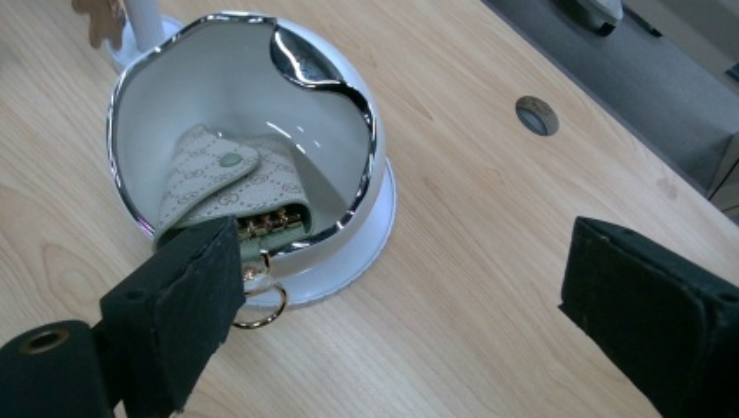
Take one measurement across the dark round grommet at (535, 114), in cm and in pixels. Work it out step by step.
Real size ≈ 4.8 cm
Edge pixels: (519, 98), (554, 133)
Size in pixels = √((554 − 519)² + (133 − 98)²) = 49 px
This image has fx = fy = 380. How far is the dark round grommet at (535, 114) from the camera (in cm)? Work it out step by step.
Depth = focal length × real size / size in pixels = 380 × 4.8 / 49 = 37.2 cm
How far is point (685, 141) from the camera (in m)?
1.355
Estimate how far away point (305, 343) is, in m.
0.232
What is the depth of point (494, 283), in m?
0.286
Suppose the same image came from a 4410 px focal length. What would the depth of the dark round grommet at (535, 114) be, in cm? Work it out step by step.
Depth = focal length × real size / size in pixels = 4410 × 4.8 / 49 = 432.0 cm
